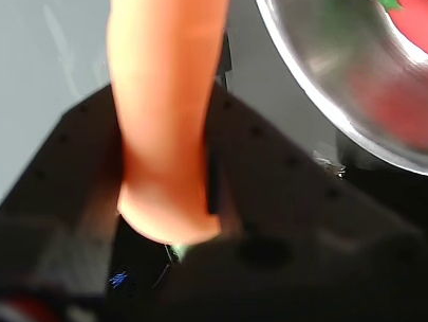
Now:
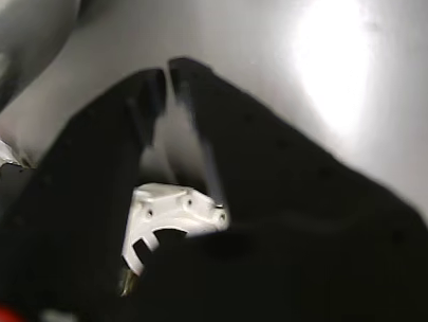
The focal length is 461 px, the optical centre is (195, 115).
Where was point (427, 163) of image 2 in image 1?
out of view
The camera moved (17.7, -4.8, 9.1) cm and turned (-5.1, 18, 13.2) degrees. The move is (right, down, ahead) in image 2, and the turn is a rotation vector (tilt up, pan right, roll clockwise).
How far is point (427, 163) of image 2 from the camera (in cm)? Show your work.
Match in image 1: out of view, so can't triangulate
Depth by eye ≈ 14.1 cm
